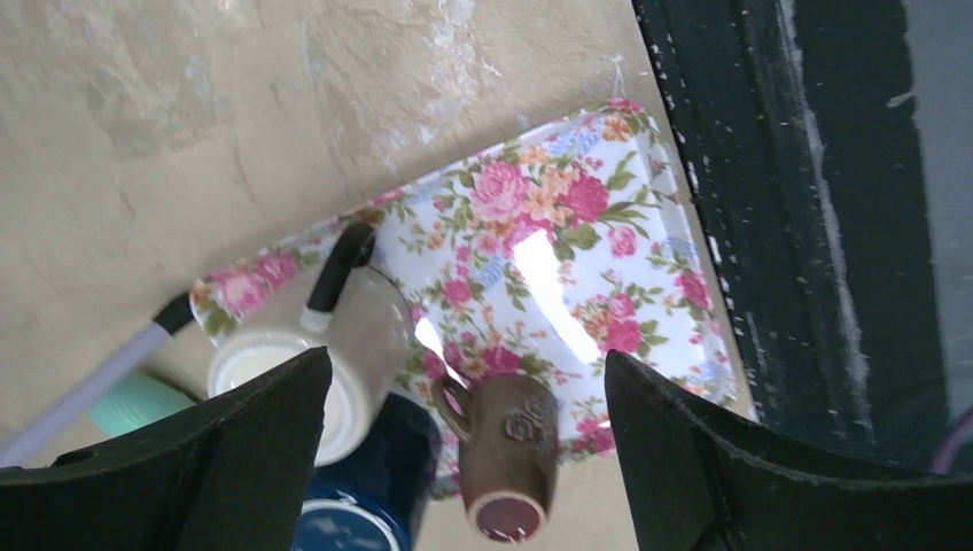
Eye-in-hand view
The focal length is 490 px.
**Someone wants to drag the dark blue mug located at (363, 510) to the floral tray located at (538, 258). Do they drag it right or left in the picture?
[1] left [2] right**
2

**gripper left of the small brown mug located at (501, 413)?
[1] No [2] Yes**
2

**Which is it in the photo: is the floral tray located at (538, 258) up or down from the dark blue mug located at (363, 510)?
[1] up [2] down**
1

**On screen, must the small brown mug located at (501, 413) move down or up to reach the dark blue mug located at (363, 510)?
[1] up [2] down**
2

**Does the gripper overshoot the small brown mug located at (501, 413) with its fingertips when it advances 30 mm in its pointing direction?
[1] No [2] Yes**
1

